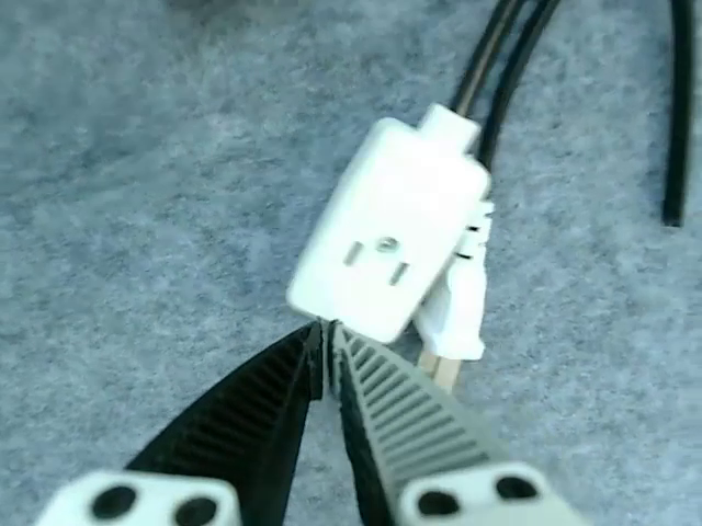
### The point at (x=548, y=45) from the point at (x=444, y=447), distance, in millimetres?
The distance is about 92mm.

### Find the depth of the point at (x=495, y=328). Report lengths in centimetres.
14.5cm from the camera.

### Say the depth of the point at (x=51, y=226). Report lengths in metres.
Depth: 0.131m.

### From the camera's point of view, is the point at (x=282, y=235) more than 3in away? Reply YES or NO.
YES

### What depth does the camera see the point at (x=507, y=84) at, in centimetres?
Close to 11.9cm.

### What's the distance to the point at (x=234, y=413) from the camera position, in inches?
That's 3.8in.

